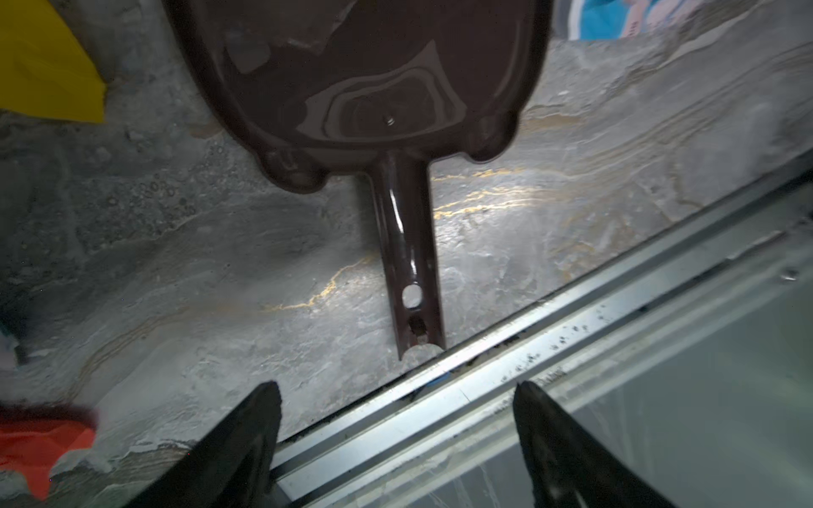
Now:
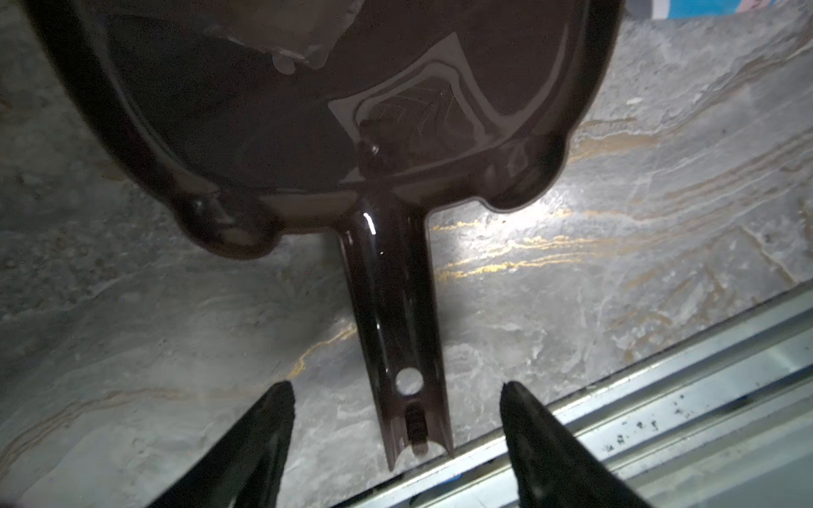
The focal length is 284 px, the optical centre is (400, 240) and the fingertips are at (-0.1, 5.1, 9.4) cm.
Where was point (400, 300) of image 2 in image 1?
[409, 232]
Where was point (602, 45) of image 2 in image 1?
[539, 51]
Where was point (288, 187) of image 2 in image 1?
[333, 143]
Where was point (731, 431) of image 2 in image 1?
[636, 332]
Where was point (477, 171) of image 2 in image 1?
[461, 135]
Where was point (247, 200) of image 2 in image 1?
[305, 152]
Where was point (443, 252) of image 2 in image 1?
[438, 197]
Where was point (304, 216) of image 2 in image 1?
[343, 165]
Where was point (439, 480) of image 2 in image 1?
[433, 376]
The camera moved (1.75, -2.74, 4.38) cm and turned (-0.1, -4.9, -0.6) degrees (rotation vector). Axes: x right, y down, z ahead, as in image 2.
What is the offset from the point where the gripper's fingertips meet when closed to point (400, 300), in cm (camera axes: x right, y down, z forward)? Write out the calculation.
In image 1: (409, 232)
Lens distortion: small
Corrected for the turn = (409, 232) rotated by (0.1, 4.9, 0.6) degrees = (434, 232)
Parallax in y = 232 - 300 = -68 px
Pixels from centre = 232 - 240 = -8 px
Depth = (focal length * move down - pixels from centre * move ahead) / parallax = (284 * (-2.74) - (-8) * 4.38) / (-68) = (-778.16 - (-35.04)) / (-68) = -743.12 / (-68) = 10.9 cm
Right of the camera = (x - centre x) * depth / focal length = (400 - 400) * 10.9 / 284 = 0.0 cm
Down from the camera = (y - centre y) * depth / focal length = (300 - 240) * 10.9 / 284 = 2.3 cm
Offset = (right, down, depth) - fingertips = (0.0, 2.3, 10.9) - (-0.1, 5.1, 9.4) = (0.1, -2.8, 1.5) cm
Is that point where the fingertips would close? no
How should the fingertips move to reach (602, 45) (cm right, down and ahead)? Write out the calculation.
In image 1: (539, 51)
Lens distortion: small
Corrected for the turn = (539, 51) rotated by (0.1, 4.9, 0.6) degrees = (573, 43)
Parallax in x = 573 - 602 = -29 px
Pixels from centre = 573 - 400 = 173 px
Depth = (focal length * move right - pixels from centre * move ahead) / parallax = (284 * 1.75 - 173 * 4.38) / (-29) = (497 - 757.74) / (-29) = -260.74 / (-29) = 9.0 cm
Right of the camera ≈ 6.4 cm
Down from the camera ≈ -5.8 cm
Offset = (right, down, depth) - fingertips = (6.4, -5.8, 9.0) - (-0.1, 5.1, 9.4) = (6.5, -10.9, -0.4) cm
Is that point where the fingertips would close? no
